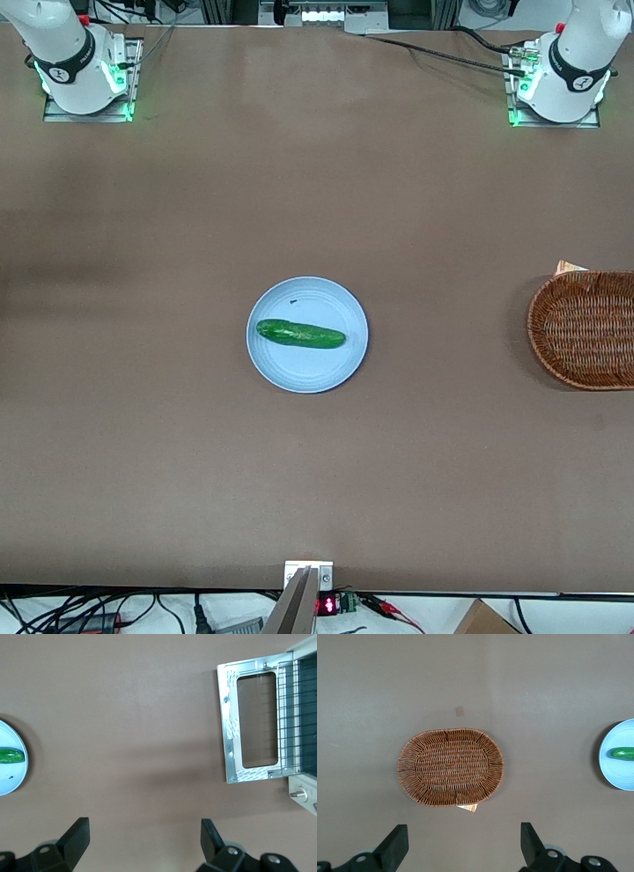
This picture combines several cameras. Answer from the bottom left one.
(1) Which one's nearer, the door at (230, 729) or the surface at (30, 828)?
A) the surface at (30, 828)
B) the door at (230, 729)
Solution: B)
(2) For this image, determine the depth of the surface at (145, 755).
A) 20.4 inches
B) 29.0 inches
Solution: A)
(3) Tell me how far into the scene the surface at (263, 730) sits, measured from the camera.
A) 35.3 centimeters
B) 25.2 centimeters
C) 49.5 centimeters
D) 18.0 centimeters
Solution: C)
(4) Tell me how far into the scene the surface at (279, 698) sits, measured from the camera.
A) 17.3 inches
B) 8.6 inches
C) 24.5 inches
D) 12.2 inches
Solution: A)
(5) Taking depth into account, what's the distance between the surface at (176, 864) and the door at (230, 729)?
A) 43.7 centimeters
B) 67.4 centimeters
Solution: A)
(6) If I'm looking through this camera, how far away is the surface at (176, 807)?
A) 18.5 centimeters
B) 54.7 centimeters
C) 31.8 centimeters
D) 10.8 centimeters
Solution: B)
